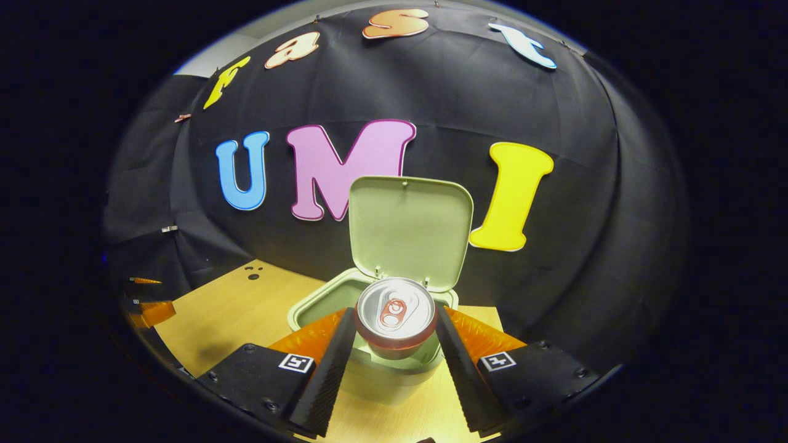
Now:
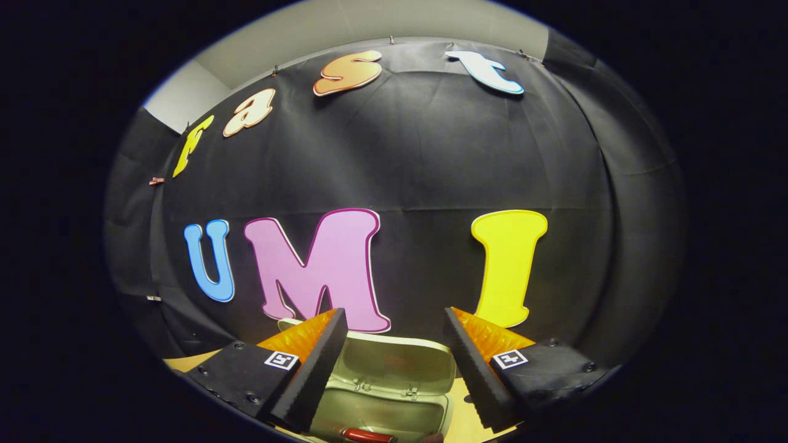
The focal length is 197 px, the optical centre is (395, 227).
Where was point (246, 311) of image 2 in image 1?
[270, 220]
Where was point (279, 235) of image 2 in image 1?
[323, 139]
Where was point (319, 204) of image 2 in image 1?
[363, 116]
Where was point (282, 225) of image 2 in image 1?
[326, 130]
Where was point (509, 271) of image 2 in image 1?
[514, 194]
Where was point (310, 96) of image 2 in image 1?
[359, 38]
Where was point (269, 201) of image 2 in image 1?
[314, 113]
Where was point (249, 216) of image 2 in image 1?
[292, 126]
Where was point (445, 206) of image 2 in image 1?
[471, 129]
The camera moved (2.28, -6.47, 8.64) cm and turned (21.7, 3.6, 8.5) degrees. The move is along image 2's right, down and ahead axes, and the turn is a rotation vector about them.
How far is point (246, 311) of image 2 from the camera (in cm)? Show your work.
Match in image 1: (270, 220)
Lens distortion: too large to triangulate
Estimated depth ≈ 40.9 cm
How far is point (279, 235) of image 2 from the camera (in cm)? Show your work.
Match in image 1: (323, 139)
Lens distortion: too large to triangulate
Estimated depth ≈ 37.3 cm
